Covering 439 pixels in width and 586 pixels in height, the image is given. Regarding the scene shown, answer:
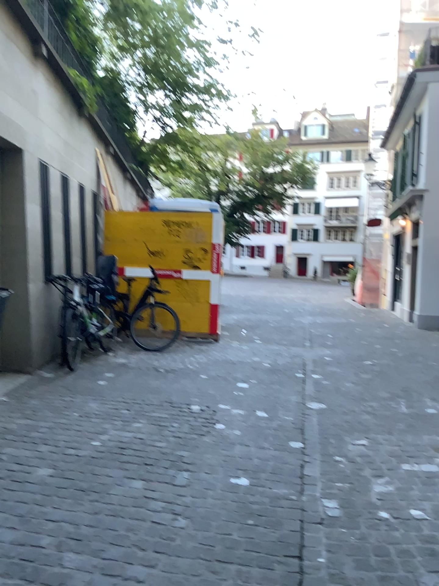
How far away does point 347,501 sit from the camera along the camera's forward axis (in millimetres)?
2678

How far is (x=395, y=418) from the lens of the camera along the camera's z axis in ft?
13.3

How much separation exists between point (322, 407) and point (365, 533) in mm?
2036

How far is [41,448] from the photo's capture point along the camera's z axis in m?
3.17

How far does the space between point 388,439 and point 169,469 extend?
5.53ft

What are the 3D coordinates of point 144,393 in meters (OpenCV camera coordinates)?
(-0.70, 1.00, 4.56)

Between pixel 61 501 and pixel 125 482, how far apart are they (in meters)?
0.37

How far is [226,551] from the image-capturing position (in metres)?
2.19

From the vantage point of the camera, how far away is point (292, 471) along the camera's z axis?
304 cm

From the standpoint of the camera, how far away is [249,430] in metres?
3.74

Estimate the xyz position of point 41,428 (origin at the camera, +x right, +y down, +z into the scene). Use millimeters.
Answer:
(-1296, 1032, 3555)

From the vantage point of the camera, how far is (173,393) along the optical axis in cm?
461

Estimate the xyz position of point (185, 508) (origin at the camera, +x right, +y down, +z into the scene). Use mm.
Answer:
(-173, 1146, 2520)

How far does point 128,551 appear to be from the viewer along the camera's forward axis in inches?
83.8

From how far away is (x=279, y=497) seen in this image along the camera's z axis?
271 centimetres
